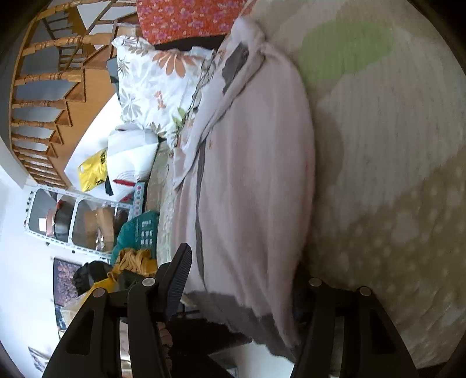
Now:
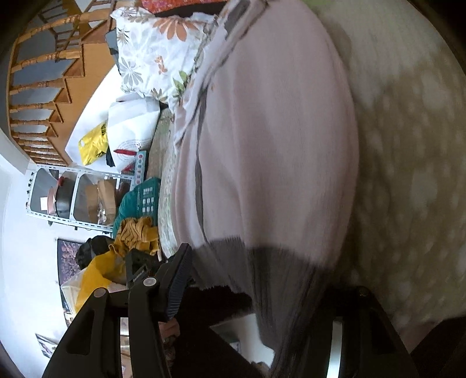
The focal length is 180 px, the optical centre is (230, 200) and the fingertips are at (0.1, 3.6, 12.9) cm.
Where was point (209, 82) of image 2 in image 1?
[207, 136]
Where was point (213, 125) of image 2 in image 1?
[212, 189]
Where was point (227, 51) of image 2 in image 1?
[224, 108]
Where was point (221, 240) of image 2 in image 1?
[219, 294]
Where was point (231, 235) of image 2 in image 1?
[228, 292]
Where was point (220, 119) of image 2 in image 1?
[218, 185]
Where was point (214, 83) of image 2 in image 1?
[212, 139]
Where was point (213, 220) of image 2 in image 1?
[212, 276]
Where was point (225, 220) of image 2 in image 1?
[224, 279]
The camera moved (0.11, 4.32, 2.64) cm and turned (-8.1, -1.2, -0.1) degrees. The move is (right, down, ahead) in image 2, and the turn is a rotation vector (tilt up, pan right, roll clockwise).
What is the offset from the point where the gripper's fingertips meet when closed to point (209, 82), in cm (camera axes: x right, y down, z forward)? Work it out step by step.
In image 1: (207, 136)
Lens distortion: too large to triangulate
Estimated depth ≈ 24.5 cm
Right of the camera ≈ -3.4 cm
Down from the camera ≈ -19.1 cm
Offset = (right, down, depth) − fingertips = (-3.4, -19.1, 24.5) − (0.1, 3.6, 12.9) = (-3.5, -22.7, 11.6) cm
Between the fingers? no
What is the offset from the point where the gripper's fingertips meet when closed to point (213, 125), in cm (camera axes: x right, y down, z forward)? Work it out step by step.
In image 1: (212, 189)
Lens distortion: too large to triangulate
Estimated depth ≈ 20.0 cm
Right of the camera ≈ -2.0 cm
Down from the camera ≈ -8.9 cm
Offset = (right, down, depth) − fingertips = (-2.0, -8.9, 20.0) − (0.1, 3.6, 12.9) = (-2.1, -12.5, 7.1) cm
Between the fingers? no
